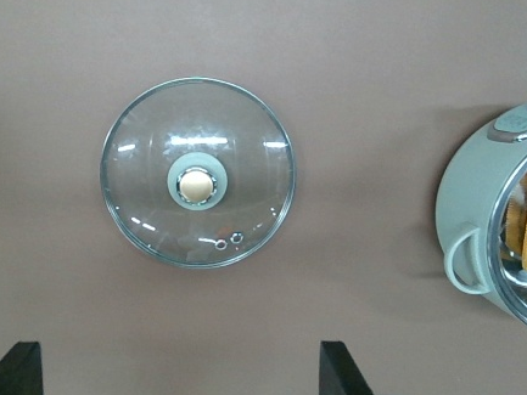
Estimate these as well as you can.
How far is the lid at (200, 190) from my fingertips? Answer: Close to 0.372 meters.
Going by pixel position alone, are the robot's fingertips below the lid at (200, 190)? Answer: Yes.
